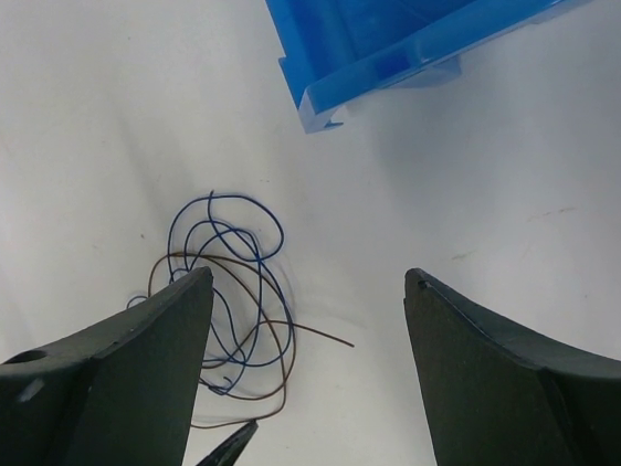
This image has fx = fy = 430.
What's the z-distance of the point at <580, 39> from the camera? 20 cm
Depth of the point at <219, 101> from the viewer? 30 cm
Which of the point at <303, 413> and the point at <620, 314> is the camera farther from? The point at <303, 413>
What's the distance from my viewpoint to the point at <336, 171>? 28 cm
camera to the point at <549, 41> distance pls 21 cm
